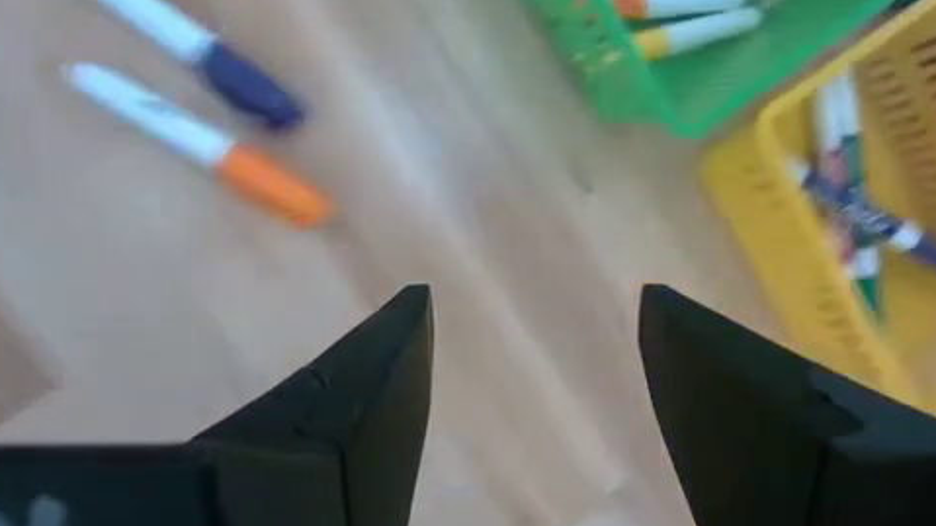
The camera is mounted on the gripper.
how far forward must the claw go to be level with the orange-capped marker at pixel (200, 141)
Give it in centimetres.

9.6 cm forward.

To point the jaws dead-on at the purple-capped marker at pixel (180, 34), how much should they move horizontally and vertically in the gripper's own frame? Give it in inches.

The gripper should go 4.1 in to the left and 1.3 in up.

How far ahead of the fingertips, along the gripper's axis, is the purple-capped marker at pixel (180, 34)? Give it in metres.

About 0.109 m along the axis.

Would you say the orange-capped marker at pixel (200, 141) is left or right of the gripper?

Going by the photo, left.

